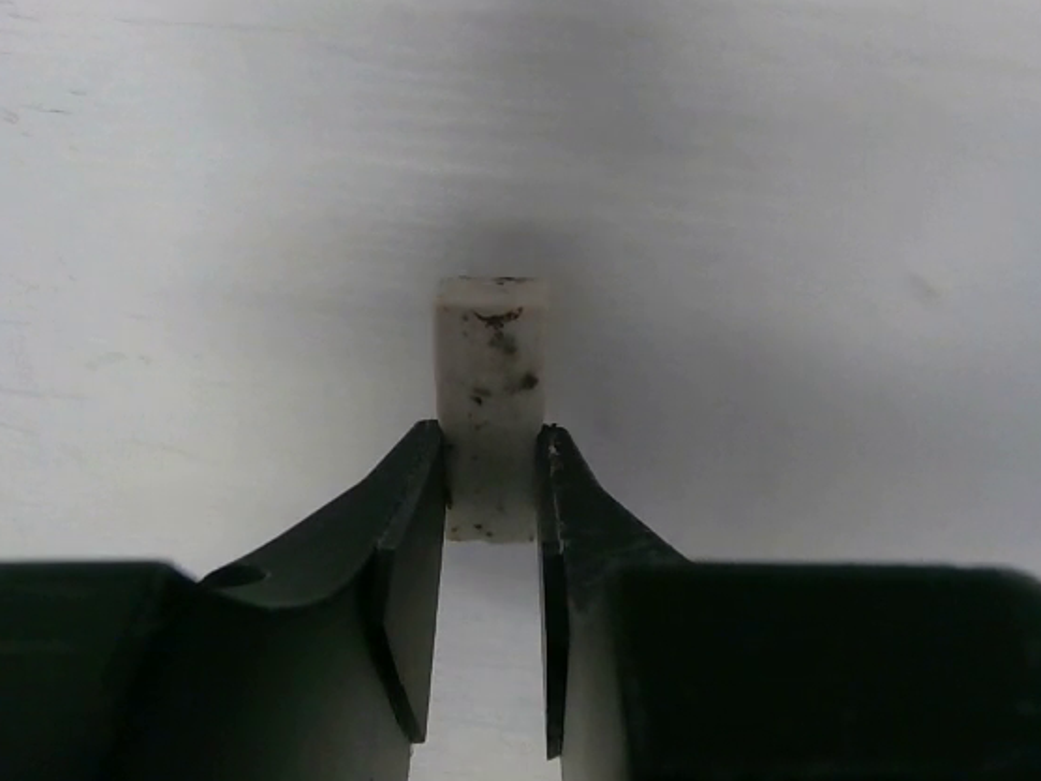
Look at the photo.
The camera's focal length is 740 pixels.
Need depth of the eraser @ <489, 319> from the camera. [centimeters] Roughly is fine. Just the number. 13
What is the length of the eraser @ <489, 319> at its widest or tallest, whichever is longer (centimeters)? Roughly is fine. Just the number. 5
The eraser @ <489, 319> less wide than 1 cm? nope
